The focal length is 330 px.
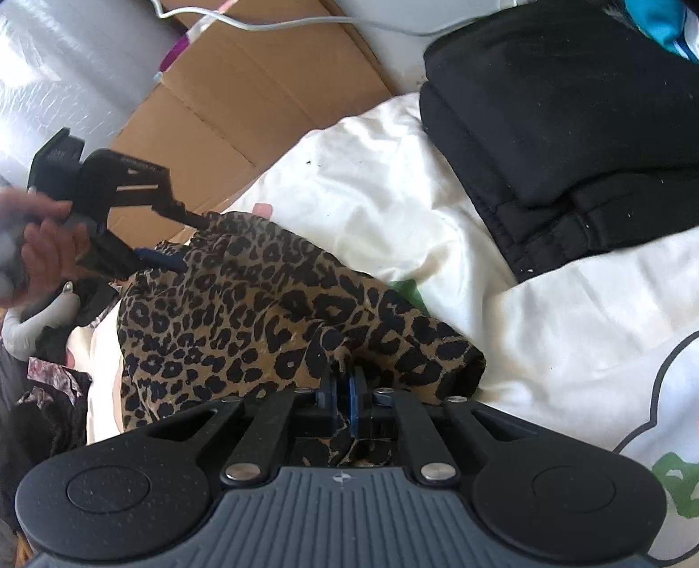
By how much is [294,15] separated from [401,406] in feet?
1.23

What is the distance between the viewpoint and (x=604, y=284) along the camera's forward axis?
135 mm

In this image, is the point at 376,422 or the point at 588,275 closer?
the point at 376,422

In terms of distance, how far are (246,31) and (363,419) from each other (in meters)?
0.39

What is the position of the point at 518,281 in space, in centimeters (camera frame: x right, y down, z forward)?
(9.3, -0.2, 16.8)

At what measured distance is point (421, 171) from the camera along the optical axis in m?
0.24

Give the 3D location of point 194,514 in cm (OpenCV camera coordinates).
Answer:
(-2.5, 3.7, 4.0)

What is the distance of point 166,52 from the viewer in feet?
1.58

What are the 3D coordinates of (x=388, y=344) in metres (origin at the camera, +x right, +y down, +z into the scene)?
(0.020, 0.031, 0.171)

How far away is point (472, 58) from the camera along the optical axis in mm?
226

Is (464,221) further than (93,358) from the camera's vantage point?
No

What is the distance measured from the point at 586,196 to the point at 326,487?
0.17 metres

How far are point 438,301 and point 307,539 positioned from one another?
0.511 ft

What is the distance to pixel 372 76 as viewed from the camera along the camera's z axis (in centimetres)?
34.0

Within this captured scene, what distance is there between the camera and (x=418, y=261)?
0.662 ft

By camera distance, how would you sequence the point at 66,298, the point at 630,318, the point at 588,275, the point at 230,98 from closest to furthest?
1. the point at 630,318
2. the point at 588,275
3. the point at 230,98
4. the point at 66,298

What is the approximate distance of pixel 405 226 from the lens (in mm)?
229

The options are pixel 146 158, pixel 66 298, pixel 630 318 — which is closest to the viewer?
pixel 630 318

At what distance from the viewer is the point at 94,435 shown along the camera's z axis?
37.4 cm

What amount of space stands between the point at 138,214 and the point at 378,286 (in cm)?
56.4

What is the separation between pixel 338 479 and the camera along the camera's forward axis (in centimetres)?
5.3

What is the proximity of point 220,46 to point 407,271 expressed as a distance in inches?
13.42

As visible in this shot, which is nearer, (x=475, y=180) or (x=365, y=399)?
(x=365, y=399)
